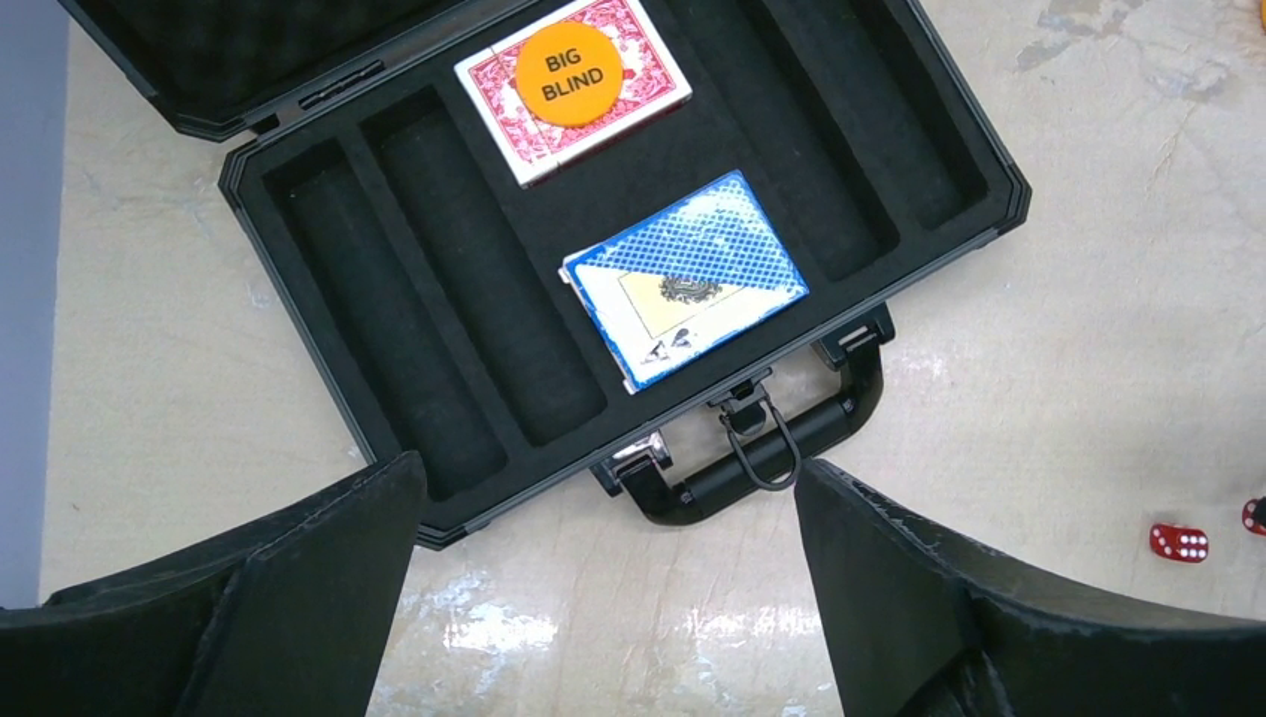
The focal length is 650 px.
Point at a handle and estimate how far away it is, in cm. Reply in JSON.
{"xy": [683, 504], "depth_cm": 32.4}
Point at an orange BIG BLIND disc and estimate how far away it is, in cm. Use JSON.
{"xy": [569, 70], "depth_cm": 29.3}
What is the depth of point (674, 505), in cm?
32.2
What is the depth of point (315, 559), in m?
0.098
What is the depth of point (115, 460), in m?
0.343
